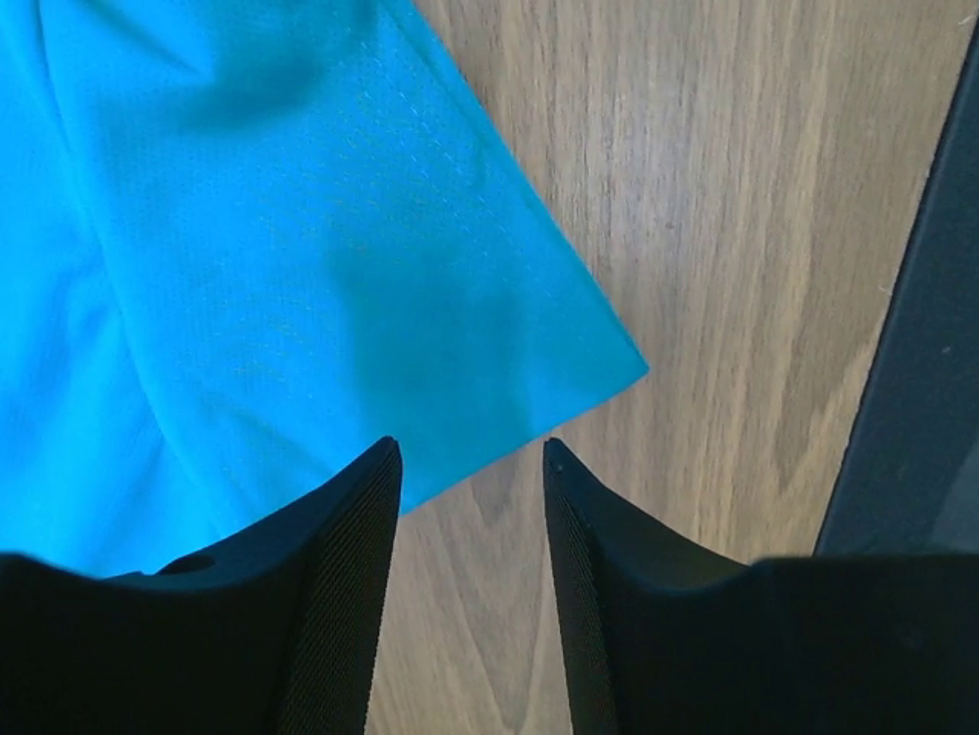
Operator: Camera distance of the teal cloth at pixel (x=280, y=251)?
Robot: 0.147 metres
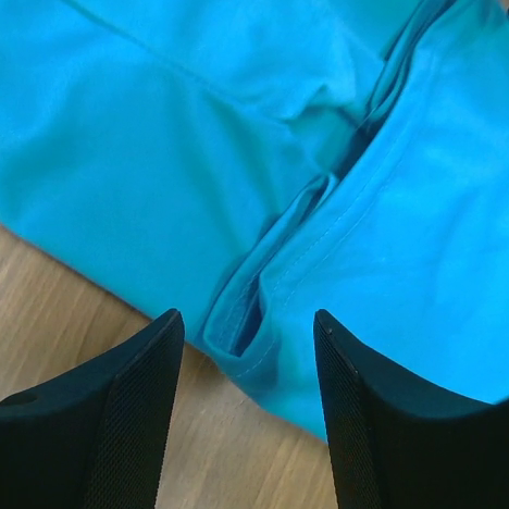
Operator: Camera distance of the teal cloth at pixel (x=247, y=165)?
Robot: 0.183 metres
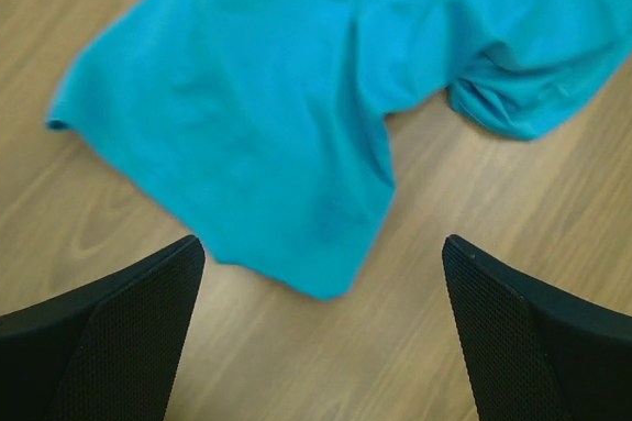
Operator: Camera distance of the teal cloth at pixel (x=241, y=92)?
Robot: 0.316 metres
